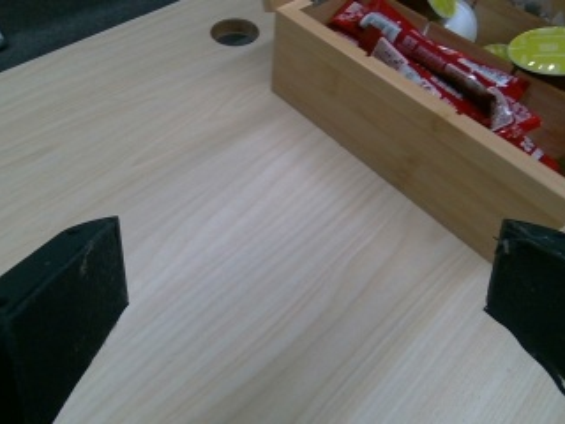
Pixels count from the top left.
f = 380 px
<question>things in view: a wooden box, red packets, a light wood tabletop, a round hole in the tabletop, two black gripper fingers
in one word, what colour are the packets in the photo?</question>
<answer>red</answer>
<question>Point (519, 129) — depth? Measure in centimetres. Leave out the unit.</question>
<answer>23</answer>
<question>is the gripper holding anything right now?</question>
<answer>no, it's empty</answer>
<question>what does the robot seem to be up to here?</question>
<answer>it may be about to pick something from the wooden box or put something in it, though nothing is between its fingers yet.</answer>
<question>Is the yellow capsule @ (560, 46) nearer to the camera than point (108, 83), or the other way round?</question>
<answer>yellow capsule @ (560, 46)</answer>
<question>In terms of distance to the camera, which is greater: point (94, 89) or point (318, 41)?</question>
<answer>point (94, 89)</answer>
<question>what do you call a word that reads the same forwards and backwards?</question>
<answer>a palindrome</answer>
<question>Give me the range from the camera to the red packets @ (447, 75). Measure in centimetres. Leave out the unit.</question>
<answer>25</answer>
